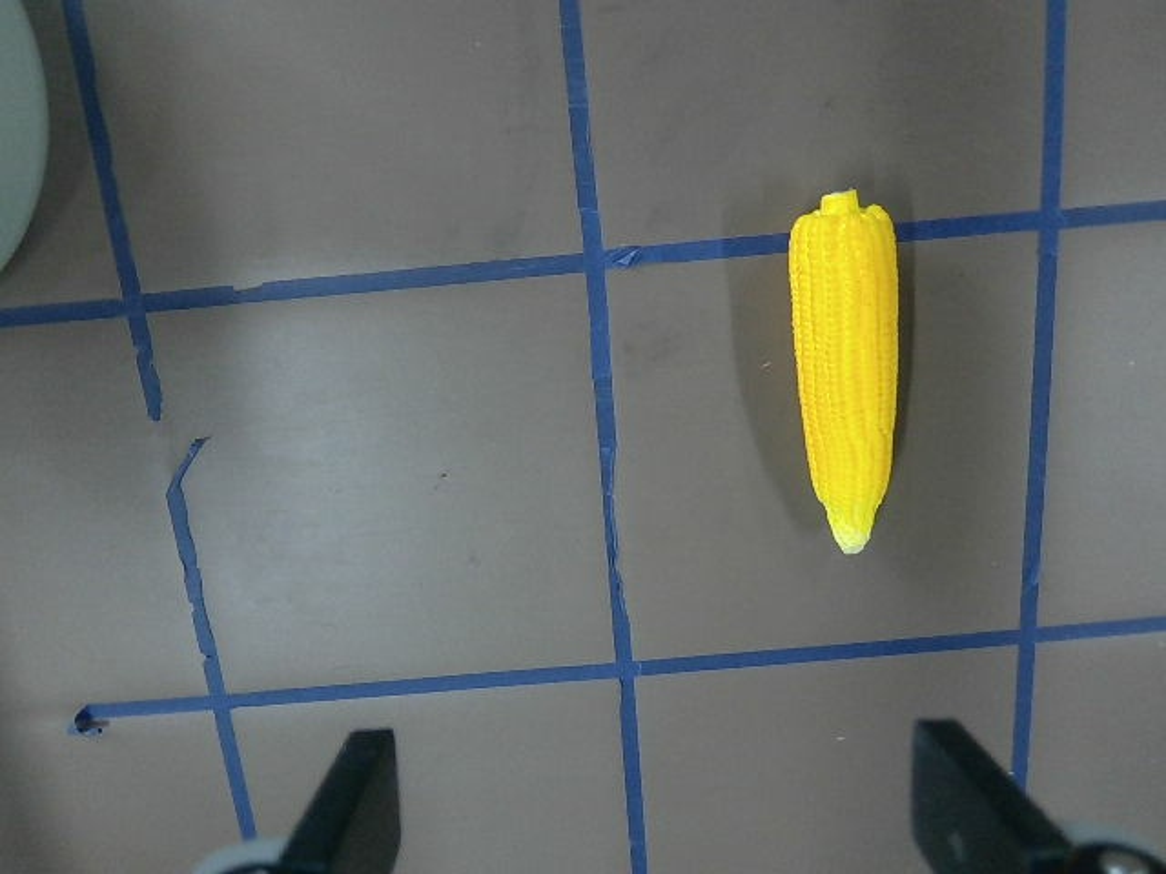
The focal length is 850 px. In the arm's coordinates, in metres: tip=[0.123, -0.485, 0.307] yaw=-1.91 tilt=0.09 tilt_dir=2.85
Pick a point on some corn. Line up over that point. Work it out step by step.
Corn: at (844, 277)
Where the gripper would land: (609, 438)
Error right in the picture: about 0.111 m
Error up in the picture: about 0.084 m
Picture right, in the arm's axes = (cos(yaw), sin(yaw)) = (cos(-1.91), sin(-1.91)) = (-0.333, -0.943)
Picture up, in the arm's axes = (-sin(yaw), cos(yaw)) = (0.943, -0.333)
Move = error right * picture right + error up * picture up = 0.111 * (-0.333, -0.943) + 0.084 * (0.943, -0.333) = (0.042, -0.133) m
Target = tip + move = (0.123, -0.485) + (0.042, -0.133) = (0.165, -0.618) m
Length of the move = sqrt(0.042^2 + (-0.133)^2) = 0.139 m
Lined up before the move (within 0.02 m)? 0.139 >= 0.02, so no
